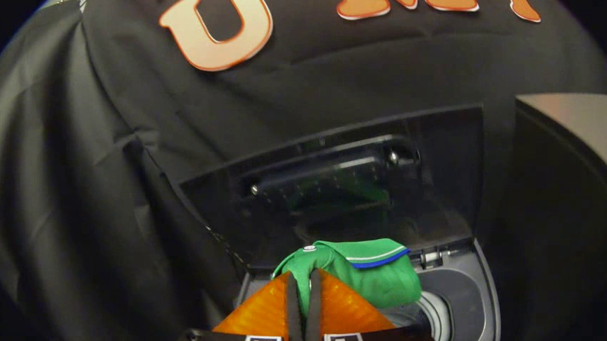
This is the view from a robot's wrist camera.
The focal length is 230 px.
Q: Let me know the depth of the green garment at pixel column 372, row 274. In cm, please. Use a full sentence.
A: From where the picture was taken, the green garment at pixel column 372, row 274 is about 13.8 cm away.
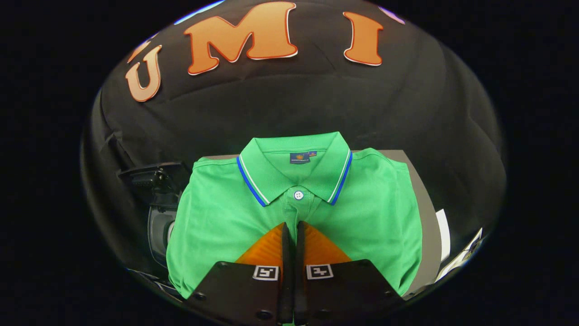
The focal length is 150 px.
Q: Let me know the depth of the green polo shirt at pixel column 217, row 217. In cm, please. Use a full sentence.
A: From where the picture was taken, the green polo shirt at pixel column 217, row 217 is about 15.4 cm away.
